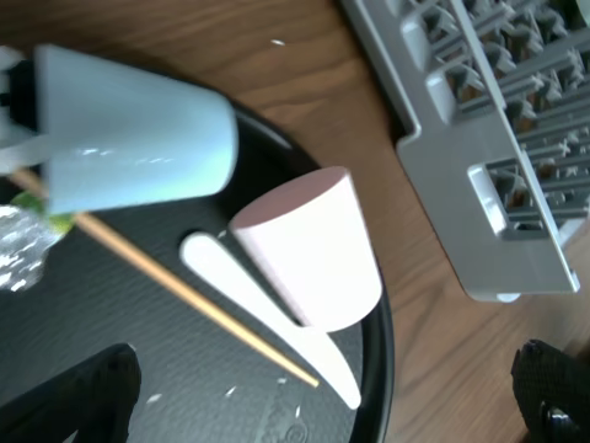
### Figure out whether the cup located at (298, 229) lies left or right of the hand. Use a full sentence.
With the gripper as reference, the cup located at (298, 229) sits to the left.

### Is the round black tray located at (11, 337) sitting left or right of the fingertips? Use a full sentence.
To reach the round black tray, the hand has to go left.

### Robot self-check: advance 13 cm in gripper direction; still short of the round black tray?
No

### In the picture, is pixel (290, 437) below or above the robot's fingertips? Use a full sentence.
Pixel (290, 437) appears below the robot's fingertips in the picture.

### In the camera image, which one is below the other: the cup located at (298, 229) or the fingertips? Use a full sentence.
In the camera image, the fingertips are below the cup located at (298, 229).

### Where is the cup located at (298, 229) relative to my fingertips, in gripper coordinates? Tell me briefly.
Shift 1.5 cm left, 2.6 cm down and 12.1 cm forward.

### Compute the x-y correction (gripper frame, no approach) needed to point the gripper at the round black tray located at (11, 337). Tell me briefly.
Move the gripper 16.2 cm left and 7.1 cm down.

